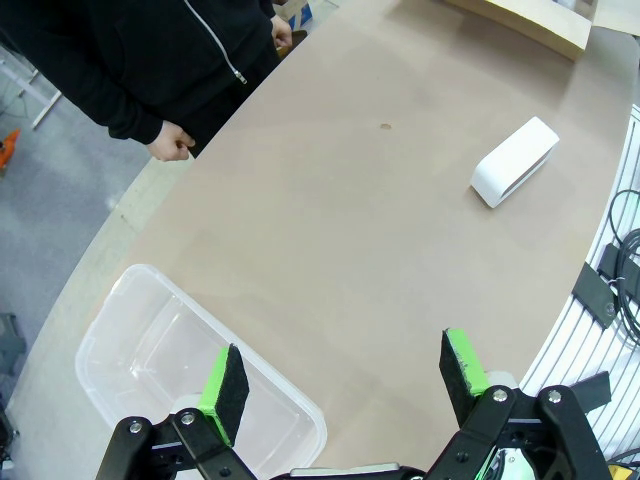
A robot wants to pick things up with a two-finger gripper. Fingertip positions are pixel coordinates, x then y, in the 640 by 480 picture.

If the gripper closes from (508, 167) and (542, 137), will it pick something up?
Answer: No

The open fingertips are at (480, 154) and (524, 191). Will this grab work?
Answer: Yes

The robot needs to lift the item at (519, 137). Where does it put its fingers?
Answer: [[494, 139], [538, 182]]

